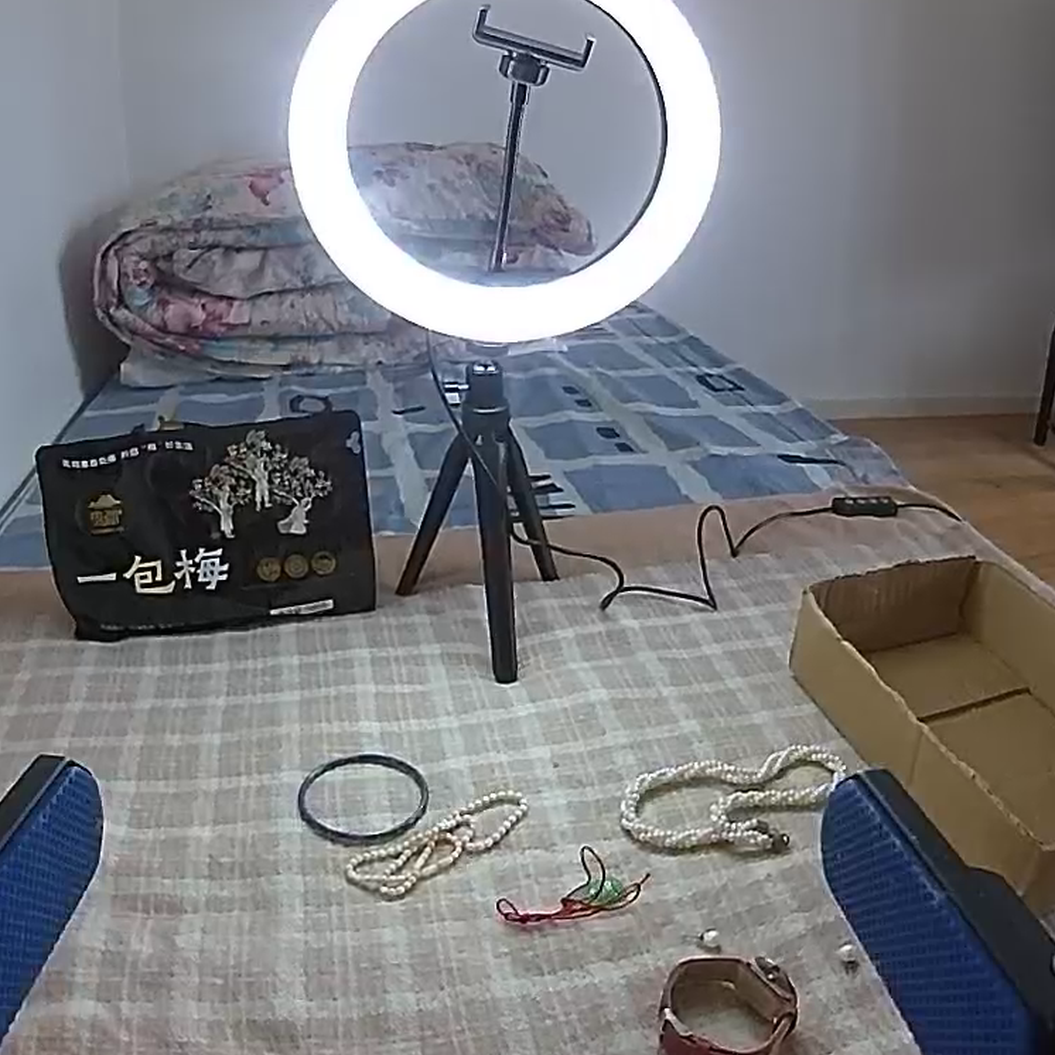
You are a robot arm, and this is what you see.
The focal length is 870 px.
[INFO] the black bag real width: 14 centimetres.
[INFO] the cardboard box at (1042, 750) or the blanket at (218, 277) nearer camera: The cardboard box.
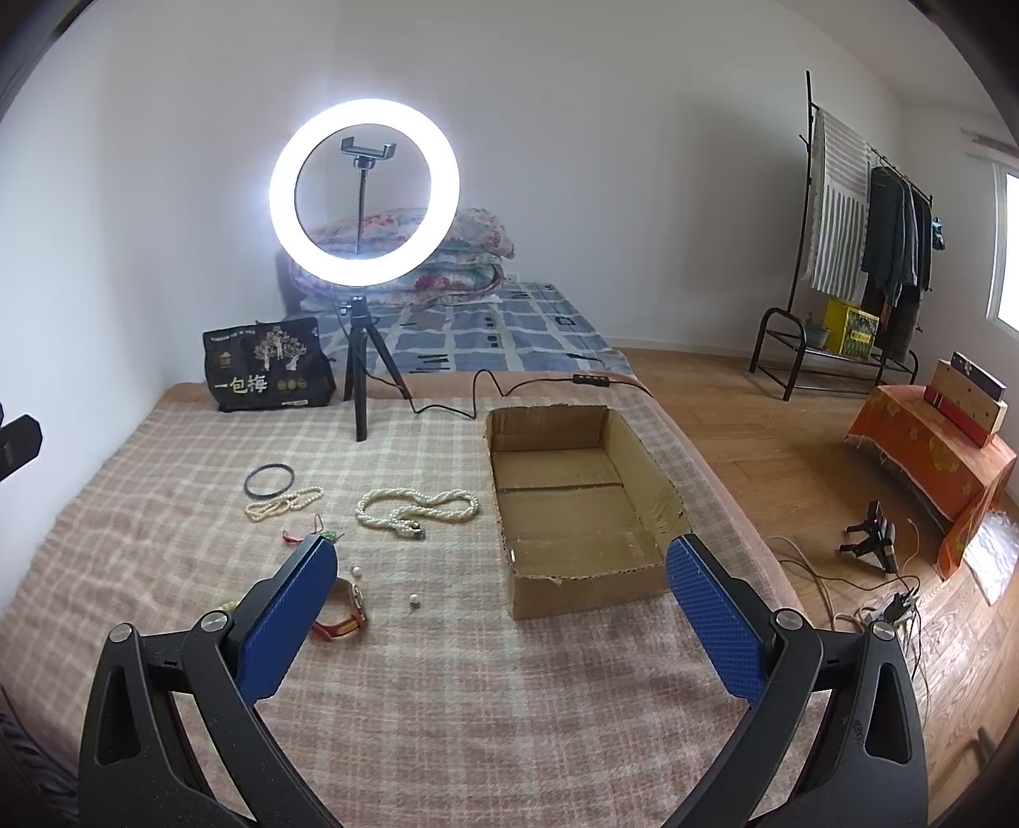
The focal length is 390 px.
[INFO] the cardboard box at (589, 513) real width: 19 centimetres.
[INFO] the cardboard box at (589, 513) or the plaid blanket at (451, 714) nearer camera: The plaid blanket.
